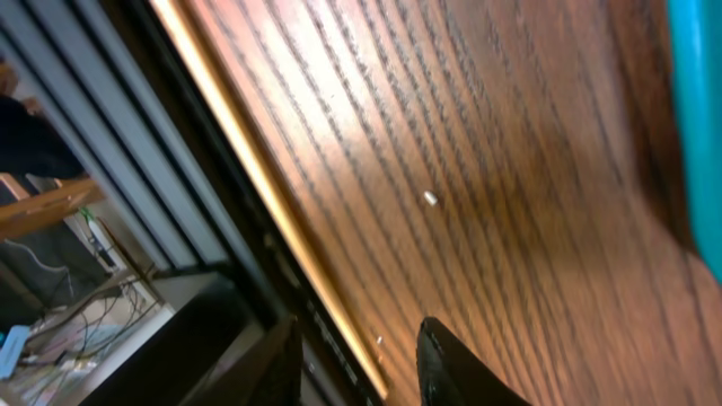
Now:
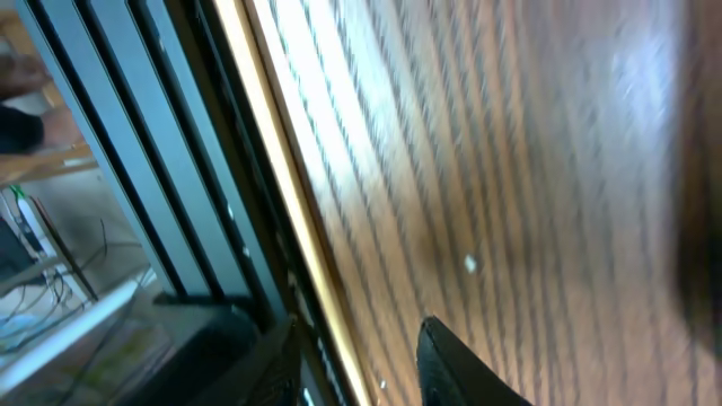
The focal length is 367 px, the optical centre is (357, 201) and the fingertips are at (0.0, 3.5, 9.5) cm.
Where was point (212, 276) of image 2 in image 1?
[196, 248]
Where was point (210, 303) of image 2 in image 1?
[196, 272]
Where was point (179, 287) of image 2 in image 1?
[170, 262]
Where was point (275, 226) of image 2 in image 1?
[241, 192]
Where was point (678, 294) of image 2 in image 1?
[656, 197]
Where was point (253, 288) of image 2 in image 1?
[230, 253]
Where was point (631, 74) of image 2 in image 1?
out of view
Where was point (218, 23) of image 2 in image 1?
out of view
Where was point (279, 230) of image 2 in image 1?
[246, 195]
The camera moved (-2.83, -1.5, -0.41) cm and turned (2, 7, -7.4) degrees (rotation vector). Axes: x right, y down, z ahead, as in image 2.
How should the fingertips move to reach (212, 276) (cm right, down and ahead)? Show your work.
In image 1: (196, 248)
Lens distortion: small
Without the rotation = (196, 248) rotated by (-2, -7, 7.4) degrees = (132, 239)
Shift in x = 132 - 212 = -80 px
Pixels from centre = 132 - 357 = -225 px
Depth = (focal length · move right - pixels from centre · move ahead) / shift = (367 · (-2.83) - (-225) · (-0.41)) / (-80) = (-1038.61 - 92.25) / (-80) = -1130.86 / (-80) = 14.1 cm
Right of the camera = (x - centre x) · depth / focal length = (212 - 357) · 14.1 / 367 = -5.6 cm
Down from the camera = (y - centre y) · depth / focal length = (276 - 201) · 14.1 / 367 = 2.9 cm
Offset = (right, down, depth) - fingertips = (-5.6, 2.9, 14.1) - (0.0, 3.5, 9.5) = (-5.6, -0.6, 4.6) cm
Between the fingers? no
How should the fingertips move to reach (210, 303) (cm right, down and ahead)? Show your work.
In image 1: (196, 272)
Lens distortion: small
Without the rotation = (196, 272) rotated by (-2, -7, 7.4) degrees = (128, 265)
Shift in x = 128 - 210 = -82 px
Pixels from centre = 128 - 357 = -229 px
Depth = (focal length · move right - pixels from centre · move ahead) / shift = (367 · (-2.83) - (-229) · (-0.41)) / (-82) = (-1038.61 - 93.89) / (-82) = -1132.5 / (-82) = 13.8 cm
Right of the camera = (x - centre x) · depth / focal length = (210 - 357) · 13.8 / 367 = -5.5 cm
Down from the camera = (y - centre y) · depth / focal length = (303 - 201) · 13.8 / 367 = 3.8 cm
Offset = (right, down, depth) - fingertips = (-5.5, 3.8, 13.8) - (0.0, 3.5, 9.5) = (-5.5, 0.3, 4.3) cm
Between the fingers? no
